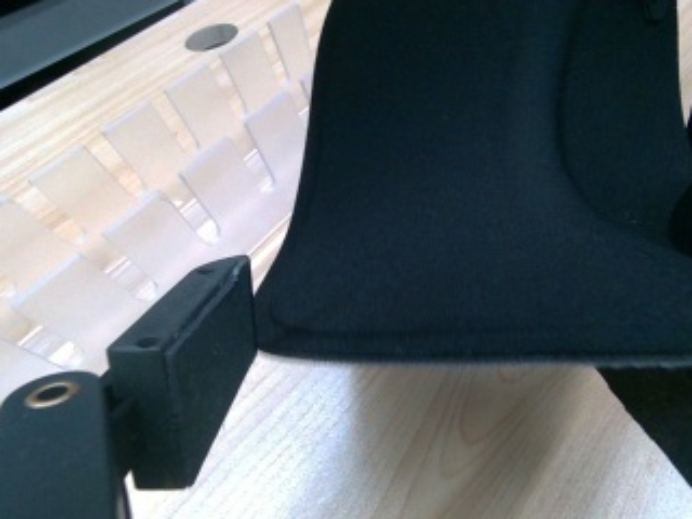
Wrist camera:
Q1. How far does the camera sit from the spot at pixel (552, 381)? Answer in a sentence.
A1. The distance between the camera and the spot at pixel (552, 381) comes out to 18.2 cm.

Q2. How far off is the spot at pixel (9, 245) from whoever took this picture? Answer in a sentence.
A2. The distance between the lens and the spot at pixel (9, 245) is 22.1 cm.

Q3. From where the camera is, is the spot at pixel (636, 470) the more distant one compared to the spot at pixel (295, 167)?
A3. nope

